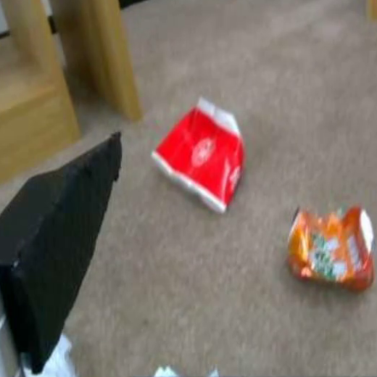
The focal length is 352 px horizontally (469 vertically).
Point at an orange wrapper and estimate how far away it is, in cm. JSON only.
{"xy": [331, 248], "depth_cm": 39.3}
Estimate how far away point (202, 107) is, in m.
0.562
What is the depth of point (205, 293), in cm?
40.7
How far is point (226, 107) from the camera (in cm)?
70.4
